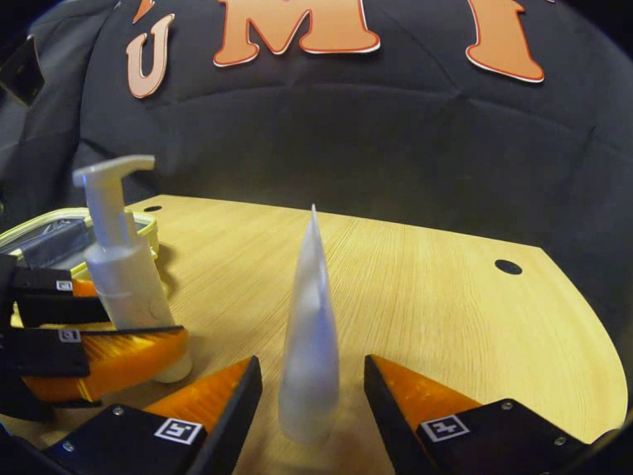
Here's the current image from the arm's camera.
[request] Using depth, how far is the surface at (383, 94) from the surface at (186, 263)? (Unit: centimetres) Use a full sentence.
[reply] A straight line from the surface at (383, 94) to the surface at (186, 263) would be 45.9 centimetres long.
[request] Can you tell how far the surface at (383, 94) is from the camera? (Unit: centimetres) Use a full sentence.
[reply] The surface at (383, 94) has a depth from the camera of 39.8 centimetres.
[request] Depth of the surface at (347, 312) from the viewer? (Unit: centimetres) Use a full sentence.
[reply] The distance from the camera to the surface at (347, 312) is 28.5 centimetres.
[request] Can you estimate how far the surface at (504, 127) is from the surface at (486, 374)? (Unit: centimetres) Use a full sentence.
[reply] The actual distance between the surface at (486, 374) and the surface at (504, 127) is close to 43.8 centimetres.
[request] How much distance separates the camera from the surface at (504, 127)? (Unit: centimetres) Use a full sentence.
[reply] The z-distance from the camera to the surface at (504, 127) is 34.6 centimetres.
